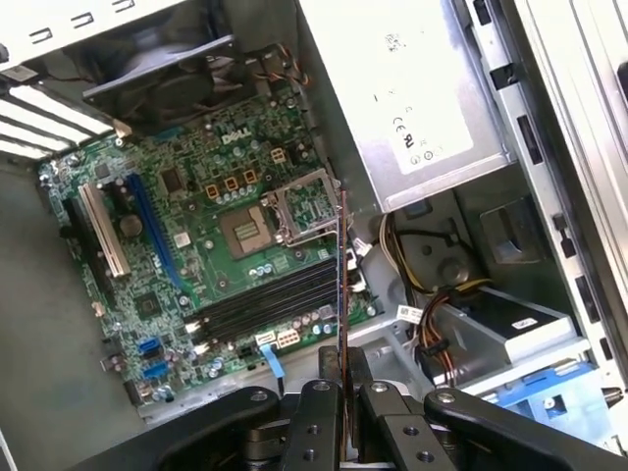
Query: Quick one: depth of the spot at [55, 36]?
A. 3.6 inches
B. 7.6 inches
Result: B
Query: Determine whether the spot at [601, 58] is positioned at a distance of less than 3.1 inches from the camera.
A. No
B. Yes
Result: A
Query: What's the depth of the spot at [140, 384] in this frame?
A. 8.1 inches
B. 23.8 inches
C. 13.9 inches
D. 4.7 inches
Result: C
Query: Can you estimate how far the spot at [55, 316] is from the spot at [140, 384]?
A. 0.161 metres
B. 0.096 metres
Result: B
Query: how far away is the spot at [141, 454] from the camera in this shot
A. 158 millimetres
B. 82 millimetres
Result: B
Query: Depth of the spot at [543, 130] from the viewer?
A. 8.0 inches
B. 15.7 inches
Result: A
